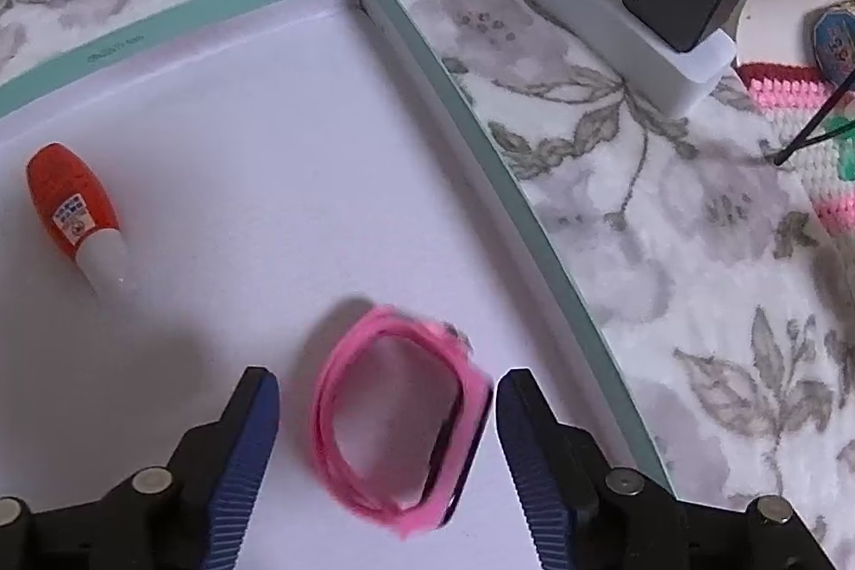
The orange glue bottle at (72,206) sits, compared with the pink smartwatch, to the left in the photo.
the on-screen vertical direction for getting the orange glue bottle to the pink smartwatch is down
